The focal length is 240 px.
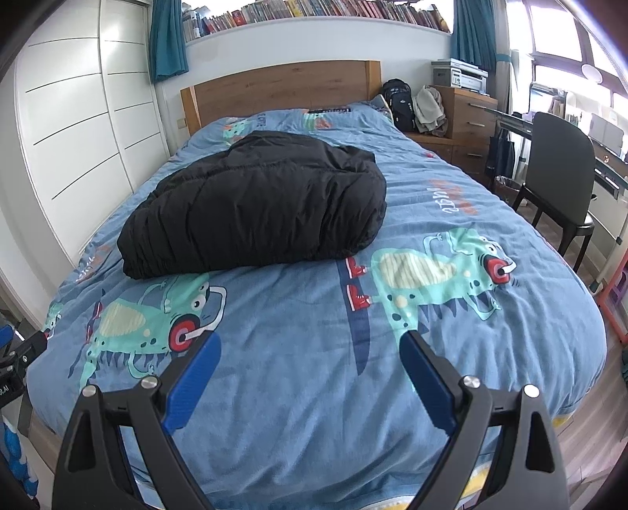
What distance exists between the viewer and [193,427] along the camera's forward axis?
230 millimetres

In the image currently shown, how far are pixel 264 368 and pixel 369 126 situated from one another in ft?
4.731

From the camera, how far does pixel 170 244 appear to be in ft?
1.269

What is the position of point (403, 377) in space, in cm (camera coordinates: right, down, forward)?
(11.4, 13.9, 25.9)

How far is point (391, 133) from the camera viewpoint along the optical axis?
3.908 ft

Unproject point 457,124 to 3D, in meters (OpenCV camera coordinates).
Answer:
(1.100, -1.052, 1.333)

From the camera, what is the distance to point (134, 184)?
4.089 ft

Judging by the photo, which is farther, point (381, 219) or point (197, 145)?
point (197, 145)

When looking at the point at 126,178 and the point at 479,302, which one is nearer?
the point at 479,302

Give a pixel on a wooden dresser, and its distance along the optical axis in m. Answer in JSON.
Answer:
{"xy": [463, 118], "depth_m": 1.294}

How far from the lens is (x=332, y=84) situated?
144.2 cm

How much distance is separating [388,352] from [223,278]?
0.303m

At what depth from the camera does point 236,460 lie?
0.201 m

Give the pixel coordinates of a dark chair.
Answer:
(557, 177)

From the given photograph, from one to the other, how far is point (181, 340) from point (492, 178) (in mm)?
2060

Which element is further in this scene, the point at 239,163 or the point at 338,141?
the point at 338,141

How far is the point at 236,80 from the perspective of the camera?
1.382m

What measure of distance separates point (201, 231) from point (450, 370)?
0.397m

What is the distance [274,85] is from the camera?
143.6 cm
